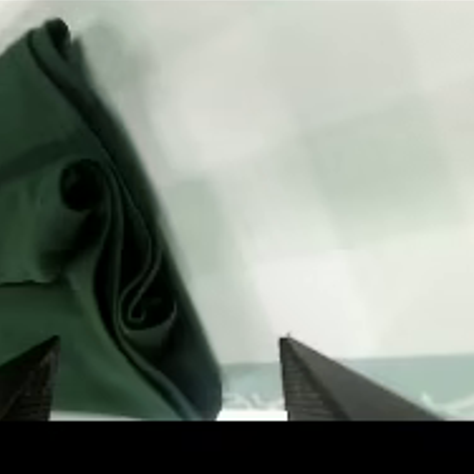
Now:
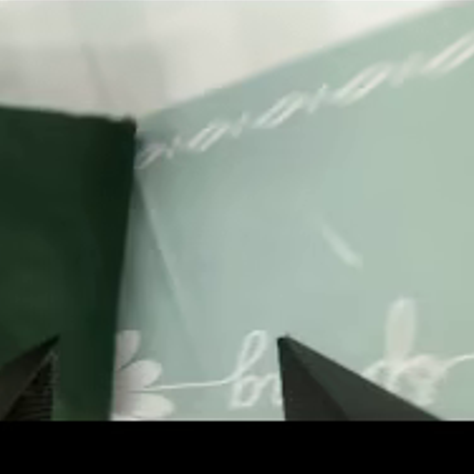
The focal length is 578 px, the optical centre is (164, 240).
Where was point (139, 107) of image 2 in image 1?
hidden
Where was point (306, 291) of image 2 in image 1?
out of view
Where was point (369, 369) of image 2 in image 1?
out of view
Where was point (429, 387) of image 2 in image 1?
out of view
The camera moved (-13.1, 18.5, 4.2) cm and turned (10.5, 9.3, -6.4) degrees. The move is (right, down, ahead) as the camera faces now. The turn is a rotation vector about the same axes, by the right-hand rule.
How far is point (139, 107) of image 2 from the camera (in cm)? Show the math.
In image 1: hidden, so can't triangulate
Depth ≈ 28.1 cm
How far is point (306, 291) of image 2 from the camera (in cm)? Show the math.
In image 1: out of view, so can't triangulate
Depth ≈ 25.7 cm
